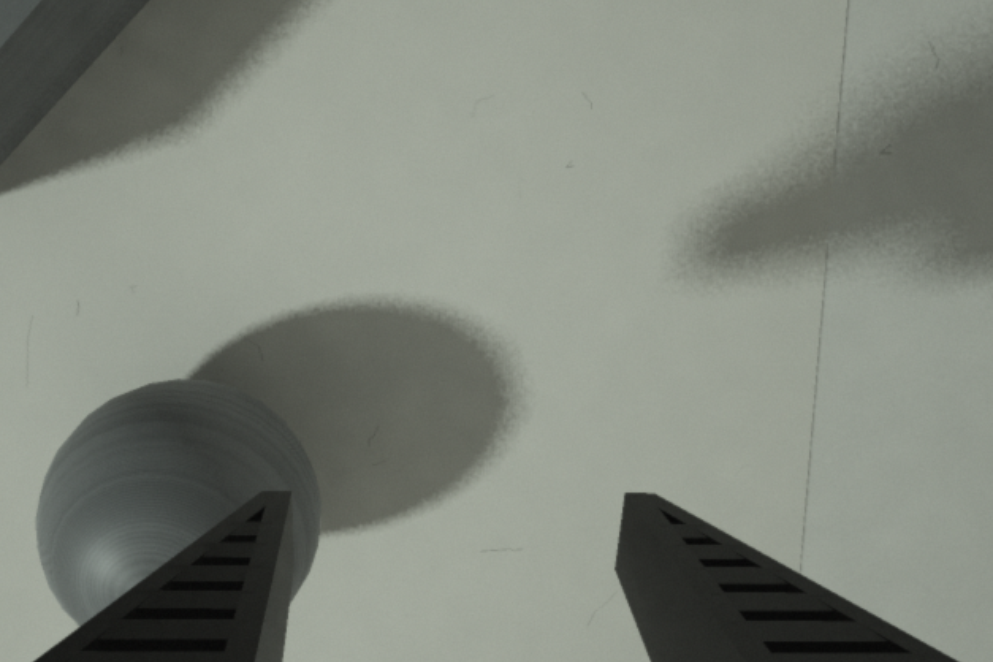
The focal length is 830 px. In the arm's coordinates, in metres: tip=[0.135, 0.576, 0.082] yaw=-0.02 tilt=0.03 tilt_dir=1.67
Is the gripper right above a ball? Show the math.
Ball: at (163, 486)
Where the gripper would land: (424, 354)
Error right in the image: about -0.048 m
Error up in the image: about -0.008 m
Image right, in the arm's axes = (cos(yaw), sin(yaw)) = (cos(-0.02), sin(-0.02)) = (1.000, -0.020)
Image up, in the arm's axes = (-sin(yaw), cos(yaw)) = (0.020, 1.000)
Move = error right * image right + error up * image up = -0.048 * (1.000, -0.020) + (-0.008) * (0.020, 1.000) = (-0.048, -0.007) m
Target = tip + move = (0.135, 0.576) + (-0.048, -0.007) = (0.087, 0.569) m
Distance to move = sqrt((-0.048)^2 + (-0.007)^2) = 0.049 m
Lined up (within 0.02 m)? 0.049 >= 0.02, so no
